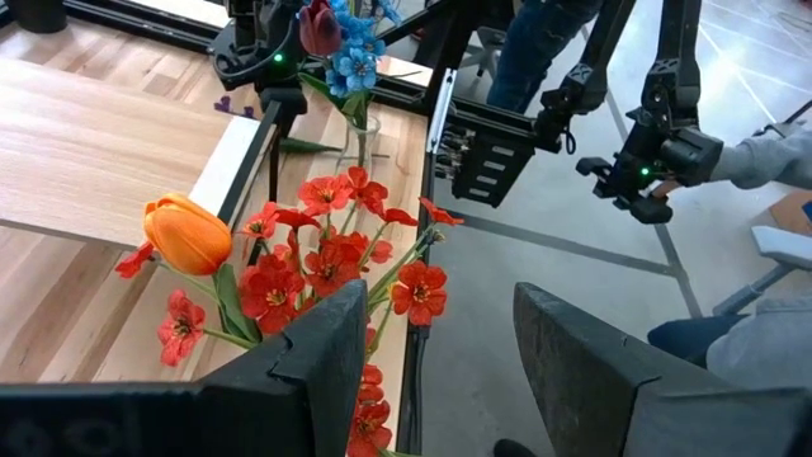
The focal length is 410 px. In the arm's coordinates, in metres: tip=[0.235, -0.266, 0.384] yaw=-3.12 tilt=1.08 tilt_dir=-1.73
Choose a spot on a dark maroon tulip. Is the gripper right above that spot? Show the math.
Dark maroon tulip: pixel (320, 31)
Spot straight below the gripper: below the picture
Offset right in the picture ≈ -0.065 m
Offset up in the picture ≈ 0.322 m
Picture right, in the arm's axes = (cos(yaw), sin(yaw)) = (cos(-3.12), sin(-3.12)) = (-1.000, -0.022)
Picture up, in the arm's axes = (-sin(yaw), cos(yaw)) = (0.022, -1.000)
Move = offset right * picture right + offset up * picture up = -0.065 * (-1.000, -0.022) + 0.322 * (0.022, -1.000) = (0.072, -0.321) m
Goal = tip + move = (0.235, -0.266) + (0.072, -0.321) = (0.307, -0.587) m
Distance to move = sqrt(0.072^2 + (-0.321)^2) = 0.329 m
Lined up (within 0.02 m)? 0.329 >= 0.02, so no
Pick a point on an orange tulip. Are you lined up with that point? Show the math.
Orange tulip: pixel (187, 234)
Spot straight below the gripper: below the picture
Offset right in the picture ≈ -0.095 m
Offset up in the picture ≈ 0.069 m
Picture right, in the arm's axes = (cos(yaw), sin(yaw)) = (cos(-3.12), sin(-3.12)) = (-1.000, -0.022)
Picture up, in the arm's axes = (-sin(yaw), cos(yaw)) = (0.022, -1.000)
Move = offset right * picture right + offset up * picture up = -0.095 * (-1.000, -0.022) + 0.069 * (0.022, -1.000) = (0.097, -0.067) m
Goal = tip + move = (0.235, -0.266) + (0.097, -0.067) = (0.332, -0.333) m
Distance to move = sqrt(0.097^2 + (-0.067)^2) = 0.118 m
Lined up (within 0.02 m)? 0.118 >= 0.02, so no
